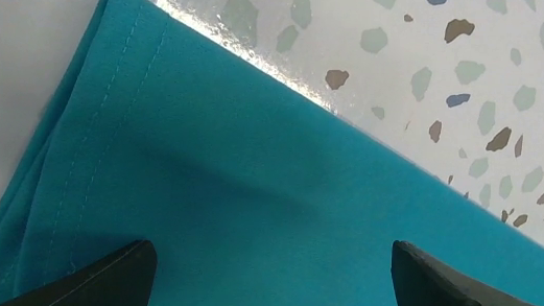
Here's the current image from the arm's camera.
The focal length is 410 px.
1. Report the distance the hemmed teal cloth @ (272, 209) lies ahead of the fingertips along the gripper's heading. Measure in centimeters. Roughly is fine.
2cm
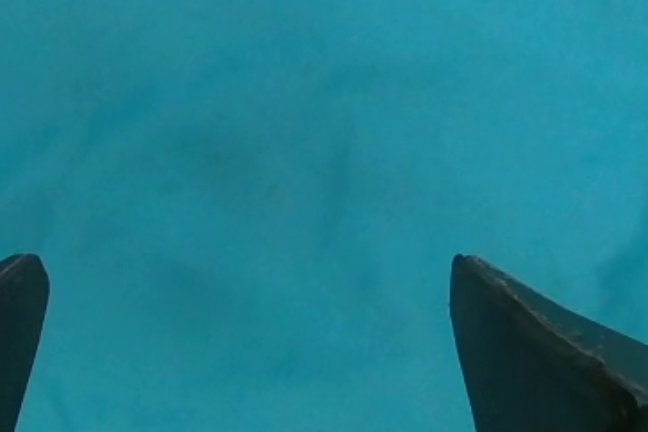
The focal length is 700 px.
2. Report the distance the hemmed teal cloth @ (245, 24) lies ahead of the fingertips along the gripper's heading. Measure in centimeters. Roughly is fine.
11cm
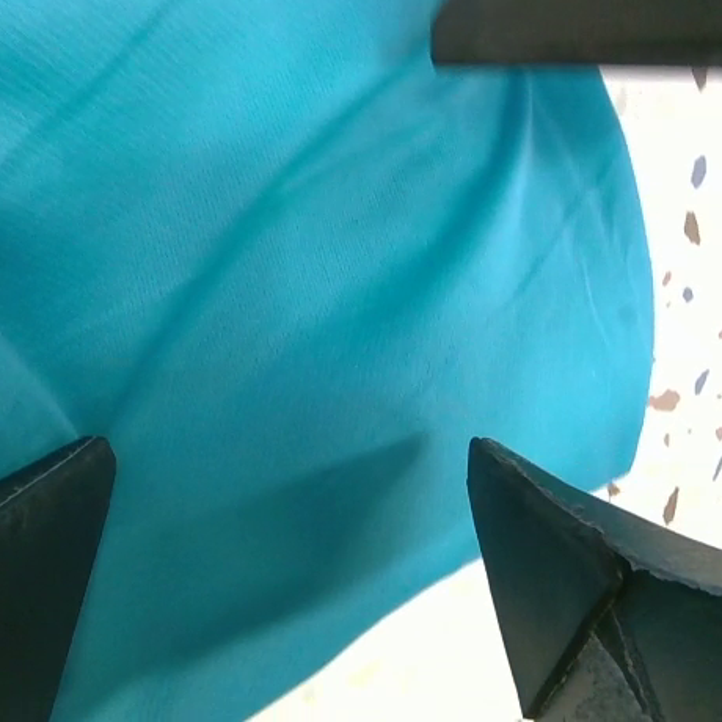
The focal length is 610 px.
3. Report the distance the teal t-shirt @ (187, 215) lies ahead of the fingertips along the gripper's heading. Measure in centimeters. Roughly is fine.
4cm
